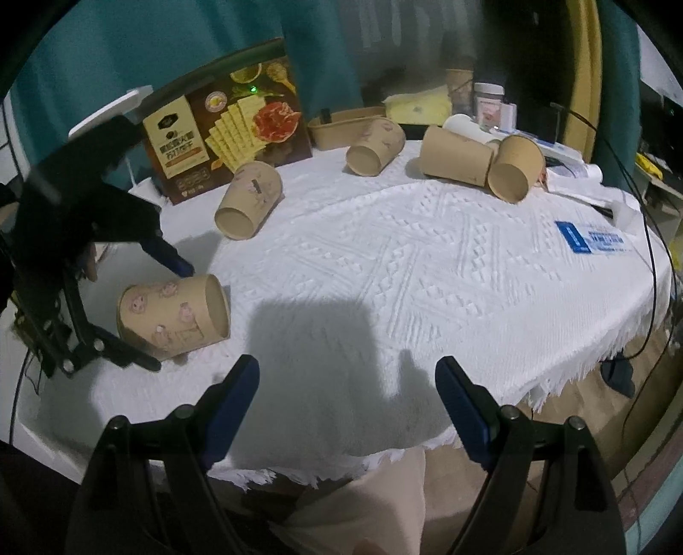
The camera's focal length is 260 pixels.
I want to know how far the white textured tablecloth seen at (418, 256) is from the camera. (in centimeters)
22.8 centimeters
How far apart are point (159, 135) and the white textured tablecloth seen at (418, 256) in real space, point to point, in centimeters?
53.5 centimeters
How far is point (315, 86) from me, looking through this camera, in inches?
17.5 inches
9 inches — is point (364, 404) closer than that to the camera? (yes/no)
yes
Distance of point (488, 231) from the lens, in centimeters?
23.4 centimeters
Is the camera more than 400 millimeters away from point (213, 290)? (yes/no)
no
